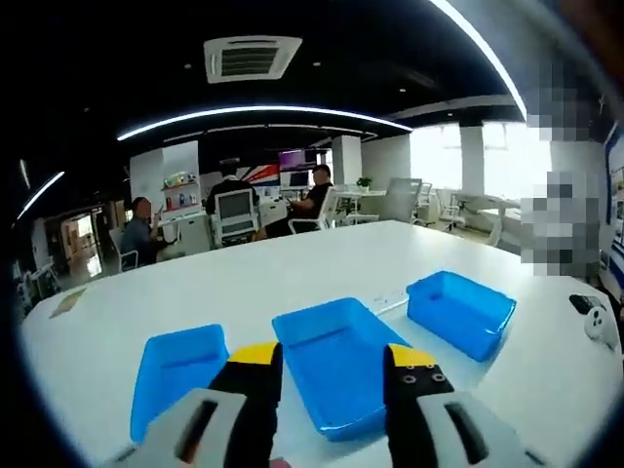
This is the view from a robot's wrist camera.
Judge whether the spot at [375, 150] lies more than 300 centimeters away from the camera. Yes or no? Yes.
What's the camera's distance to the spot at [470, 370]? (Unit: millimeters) 189
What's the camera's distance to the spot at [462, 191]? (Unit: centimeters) 343.7
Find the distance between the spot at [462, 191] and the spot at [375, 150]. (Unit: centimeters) 250.0
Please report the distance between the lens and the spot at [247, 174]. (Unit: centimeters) 449.4
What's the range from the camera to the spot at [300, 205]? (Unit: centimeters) 204.5
